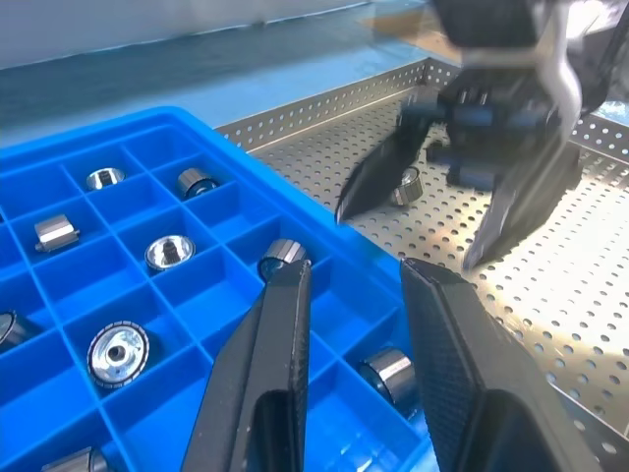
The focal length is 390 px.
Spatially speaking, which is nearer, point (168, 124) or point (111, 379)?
point (111, 379)

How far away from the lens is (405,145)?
7.77 inches

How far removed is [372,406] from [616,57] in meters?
0.22

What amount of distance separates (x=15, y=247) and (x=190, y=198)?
12.7cm

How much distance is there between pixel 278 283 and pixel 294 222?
19.4 cm

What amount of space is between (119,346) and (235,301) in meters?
0.08

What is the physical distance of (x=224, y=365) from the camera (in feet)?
0.21

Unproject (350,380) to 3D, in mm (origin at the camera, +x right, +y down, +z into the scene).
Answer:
(19, 74, 200)

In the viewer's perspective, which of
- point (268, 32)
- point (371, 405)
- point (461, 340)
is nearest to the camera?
point (461, 340)

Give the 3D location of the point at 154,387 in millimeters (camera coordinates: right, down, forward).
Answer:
(-83, 78, 198)

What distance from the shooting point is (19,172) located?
0.30 meters

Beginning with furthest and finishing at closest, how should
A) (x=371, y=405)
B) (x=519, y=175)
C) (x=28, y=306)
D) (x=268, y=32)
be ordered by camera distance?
(x=268, y=32) → (x=28, y=306) → (x=371, y=405) → (x=519, y=175)

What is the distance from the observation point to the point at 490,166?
187mm

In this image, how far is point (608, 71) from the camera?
0.20m

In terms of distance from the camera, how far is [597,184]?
1.338 ft

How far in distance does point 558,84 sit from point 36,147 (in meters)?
0.36

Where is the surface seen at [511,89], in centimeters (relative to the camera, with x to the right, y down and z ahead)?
(8.9, -6.7, 17.1)

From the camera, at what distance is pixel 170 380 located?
0.668 feet

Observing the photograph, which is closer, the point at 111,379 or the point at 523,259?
the point at 111,379

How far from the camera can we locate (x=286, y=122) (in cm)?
44.6

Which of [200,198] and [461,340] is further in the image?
[200,198]

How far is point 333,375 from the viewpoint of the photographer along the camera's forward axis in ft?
0.68

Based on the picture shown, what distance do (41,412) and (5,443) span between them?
0.02 metres
